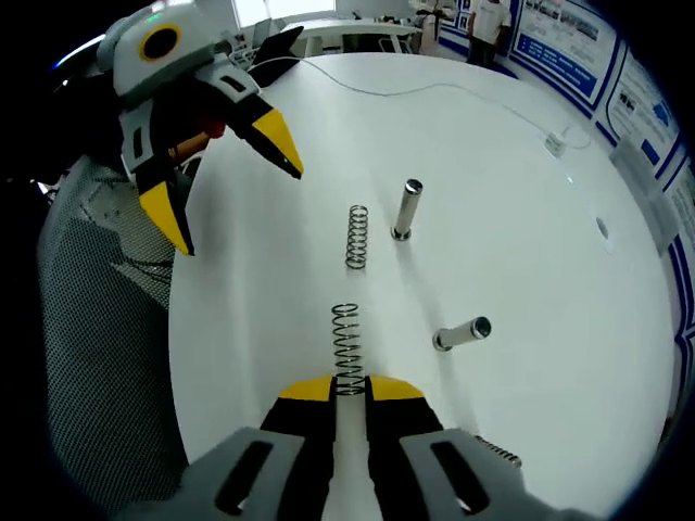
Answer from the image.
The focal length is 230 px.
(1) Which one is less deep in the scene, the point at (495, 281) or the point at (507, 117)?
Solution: the point at (495, 281)
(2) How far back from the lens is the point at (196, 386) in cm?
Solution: 13.8cm
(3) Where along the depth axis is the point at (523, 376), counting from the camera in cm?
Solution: 13.5cm
